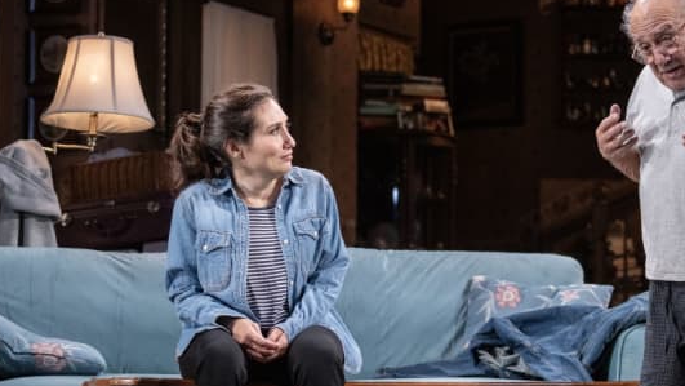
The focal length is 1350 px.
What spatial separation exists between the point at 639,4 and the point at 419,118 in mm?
8163

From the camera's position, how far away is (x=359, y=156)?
11.1 metres

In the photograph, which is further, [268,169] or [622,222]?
[622,222]

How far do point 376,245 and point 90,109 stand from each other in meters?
5.15

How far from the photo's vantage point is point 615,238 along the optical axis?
11.6 m

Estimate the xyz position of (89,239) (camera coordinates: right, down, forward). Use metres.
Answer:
(-1.19, 0.22, 6.41)

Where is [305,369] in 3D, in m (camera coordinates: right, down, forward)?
(-0.09, 0.42, 3.21)

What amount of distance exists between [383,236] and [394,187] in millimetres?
455

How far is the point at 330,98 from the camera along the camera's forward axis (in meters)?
10.4

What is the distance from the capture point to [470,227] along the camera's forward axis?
12.6 metres

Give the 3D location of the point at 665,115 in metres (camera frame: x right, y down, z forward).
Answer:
(0.68, -0.16, 2.81)

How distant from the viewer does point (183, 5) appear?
880cm

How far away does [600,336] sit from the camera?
4388mm

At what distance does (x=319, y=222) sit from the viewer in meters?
3.54

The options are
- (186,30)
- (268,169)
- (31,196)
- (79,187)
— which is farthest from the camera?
(186,30)

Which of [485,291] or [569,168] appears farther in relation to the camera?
[569,168]

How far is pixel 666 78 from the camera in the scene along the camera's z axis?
2775 millimetres

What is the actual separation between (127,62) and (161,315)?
4.96 feet

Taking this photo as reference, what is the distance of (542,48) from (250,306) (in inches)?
368

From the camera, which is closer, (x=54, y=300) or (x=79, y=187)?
(x=54, y=300)

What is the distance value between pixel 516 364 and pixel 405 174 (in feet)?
21.1

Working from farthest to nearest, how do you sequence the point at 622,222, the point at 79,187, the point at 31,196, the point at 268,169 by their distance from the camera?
the point at 622,222 → the point at 79,187 → the point at 31,196 → the point at 268,169

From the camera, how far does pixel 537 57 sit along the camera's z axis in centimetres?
1241
